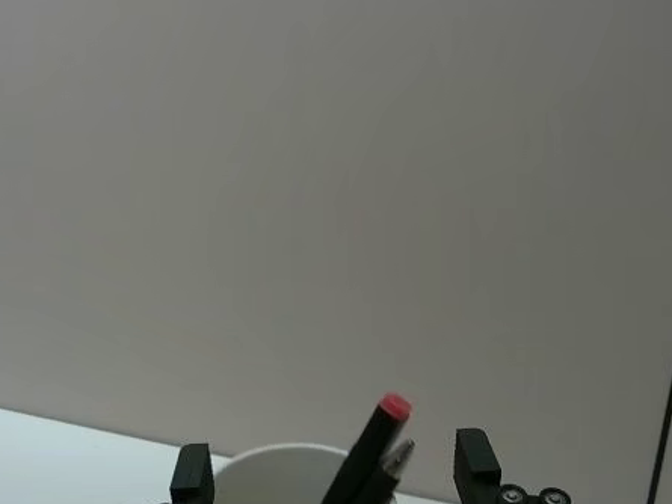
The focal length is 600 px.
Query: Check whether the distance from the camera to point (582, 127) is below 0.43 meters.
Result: yes
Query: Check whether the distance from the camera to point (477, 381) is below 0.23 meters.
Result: no
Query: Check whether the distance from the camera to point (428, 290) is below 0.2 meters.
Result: no
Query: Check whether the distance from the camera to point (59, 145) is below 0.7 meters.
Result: yes
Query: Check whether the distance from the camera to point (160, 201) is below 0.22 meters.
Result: no
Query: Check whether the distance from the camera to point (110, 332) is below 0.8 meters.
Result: yes
